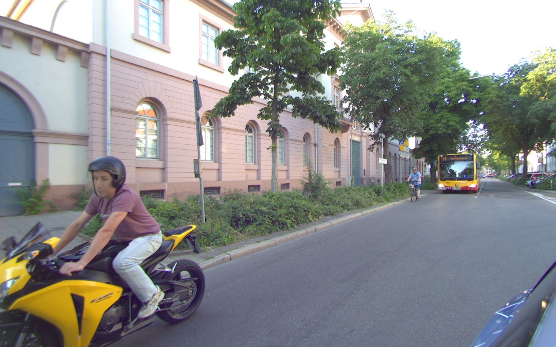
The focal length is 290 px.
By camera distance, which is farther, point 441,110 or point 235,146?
point 441,110

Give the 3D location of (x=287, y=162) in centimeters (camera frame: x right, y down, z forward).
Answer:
(90, -50, 1947)

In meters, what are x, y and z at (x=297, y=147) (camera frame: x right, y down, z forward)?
(1.64, -1.53, 20.13)

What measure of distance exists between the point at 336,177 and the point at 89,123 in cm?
1791

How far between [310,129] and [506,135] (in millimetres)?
30787

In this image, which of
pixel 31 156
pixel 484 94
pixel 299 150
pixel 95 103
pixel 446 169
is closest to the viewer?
pixel 31 156

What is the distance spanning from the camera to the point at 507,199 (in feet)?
49.5

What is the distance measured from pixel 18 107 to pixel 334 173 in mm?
19567

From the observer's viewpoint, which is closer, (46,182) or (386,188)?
(46,182)

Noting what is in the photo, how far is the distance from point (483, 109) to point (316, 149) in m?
19.0

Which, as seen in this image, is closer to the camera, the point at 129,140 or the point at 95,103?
the point at 95,103

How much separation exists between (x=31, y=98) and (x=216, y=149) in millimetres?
7380

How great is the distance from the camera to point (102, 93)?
10047 millimetres

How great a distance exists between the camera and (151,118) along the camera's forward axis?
11.9 meters

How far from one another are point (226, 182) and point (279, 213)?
7556 millimetres

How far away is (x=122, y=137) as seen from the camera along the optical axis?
416 inches

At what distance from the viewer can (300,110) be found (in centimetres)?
994

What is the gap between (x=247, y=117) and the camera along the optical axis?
16020mm

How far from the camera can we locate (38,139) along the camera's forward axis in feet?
29.2

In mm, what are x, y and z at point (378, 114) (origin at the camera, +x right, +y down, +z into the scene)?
(6406, -3290, 17654)

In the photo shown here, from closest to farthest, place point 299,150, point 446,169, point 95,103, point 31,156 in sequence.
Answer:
point 31,156
point 95,103
point 299,150
point 446,169

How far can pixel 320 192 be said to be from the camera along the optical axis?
1316 centimetres

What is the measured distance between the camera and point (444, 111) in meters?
28.3
